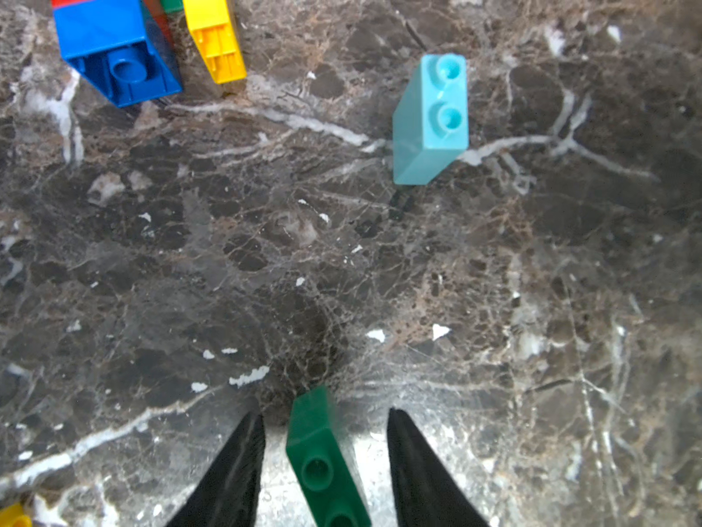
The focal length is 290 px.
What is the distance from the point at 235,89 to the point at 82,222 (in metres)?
0.090

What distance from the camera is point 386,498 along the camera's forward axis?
0.131m

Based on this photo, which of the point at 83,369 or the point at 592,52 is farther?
the point at 592,52

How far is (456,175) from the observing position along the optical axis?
14.4 centimetres

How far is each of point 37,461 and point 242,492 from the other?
11.7 centimetres

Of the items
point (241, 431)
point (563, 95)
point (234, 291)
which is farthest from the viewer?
point (563, 95)

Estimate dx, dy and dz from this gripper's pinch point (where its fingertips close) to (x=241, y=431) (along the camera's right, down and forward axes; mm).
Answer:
(-20, -5, -16)

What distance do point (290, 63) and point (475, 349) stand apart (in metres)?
0.151

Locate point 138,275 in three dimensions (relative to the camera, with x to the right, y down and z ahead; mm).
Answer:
(-95, 5, 123)

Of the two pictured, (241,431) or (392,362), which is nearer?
(241,431)

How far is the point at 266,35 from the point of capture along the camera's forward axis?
0.448ft

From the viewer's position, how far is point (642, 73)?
0.159 meters

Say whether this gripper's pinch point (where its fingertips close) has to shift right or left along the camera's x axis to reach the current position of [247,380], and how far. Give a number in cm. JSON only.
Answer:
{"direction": "left", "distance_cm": 3.6}

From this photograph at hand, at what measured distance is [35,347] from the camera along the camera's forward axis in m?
0.115

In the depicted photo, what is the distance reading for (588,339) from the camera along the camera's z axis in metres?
0.147

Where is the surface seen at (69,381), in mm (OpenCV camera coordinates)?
(-122, 48, 117)

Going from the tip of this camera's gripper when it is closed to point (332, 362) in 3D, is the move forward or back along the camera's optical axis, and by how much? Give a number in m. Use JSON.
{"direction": "forward", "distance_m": 0.036}

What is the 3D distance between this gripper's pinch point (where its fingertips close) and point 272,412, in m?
0.042

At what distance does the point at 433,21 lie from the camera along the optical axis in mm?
148

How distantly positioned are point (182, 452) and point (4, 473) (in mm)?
75

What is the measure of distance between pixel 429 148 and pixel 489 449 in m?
0.123

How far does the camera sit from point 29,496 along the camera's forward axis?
0.112m

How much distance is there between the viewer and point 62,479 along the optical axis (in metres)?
0.114

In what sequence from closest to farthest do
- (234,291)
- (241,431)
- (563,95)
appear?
(241,431) → (234,291) → (563,95)

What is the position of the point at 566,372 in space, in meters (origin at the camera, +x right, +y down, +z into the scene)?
(0.095, 0.046, 0.145)

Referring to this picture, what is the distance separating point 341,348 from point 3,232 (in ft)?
0.522

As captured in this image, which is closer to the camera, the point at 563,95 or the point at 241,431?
the point at 241,431
